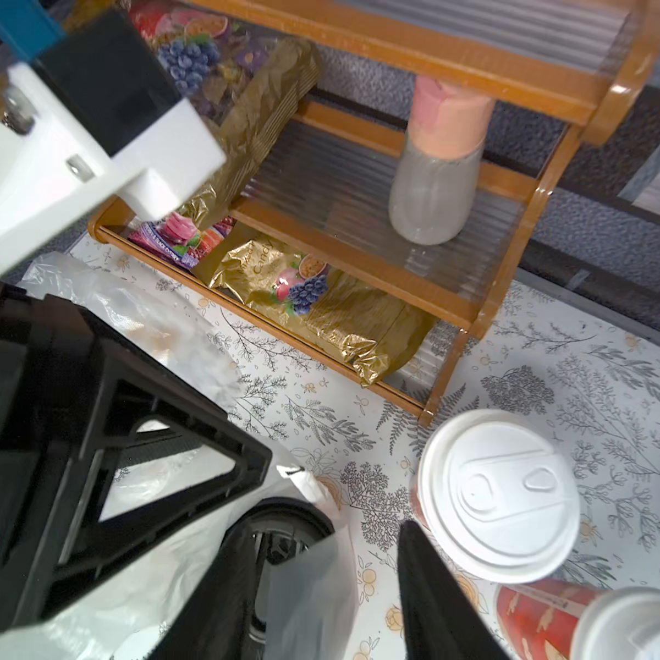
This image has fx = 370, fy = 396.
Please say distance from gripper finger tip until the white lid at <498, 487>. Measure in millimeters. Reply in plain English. The gap from the gripper tips to the white lid at <498, 487> is around 156 millimeters.
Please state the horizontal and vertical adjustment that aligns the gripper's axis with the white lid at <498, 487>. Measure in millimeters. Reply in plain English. The alignment correction needed for the white lid at <498, 487> in the gripper's own frame is 99 millimeters right and 79 millimeters down.
